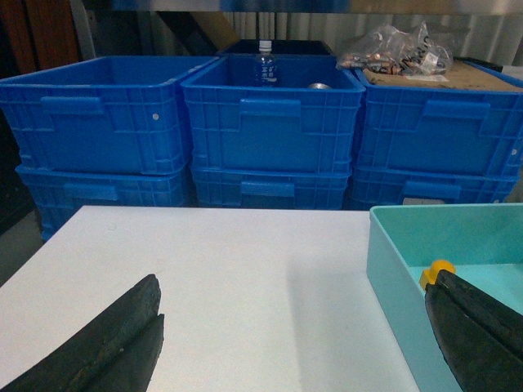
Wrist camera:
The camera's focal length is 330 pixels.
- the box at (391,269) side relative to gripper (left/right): right
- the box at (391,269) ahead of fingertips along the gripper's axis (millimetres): 202
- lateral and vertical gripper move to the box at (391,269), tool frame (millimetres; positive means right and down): [128, 178]
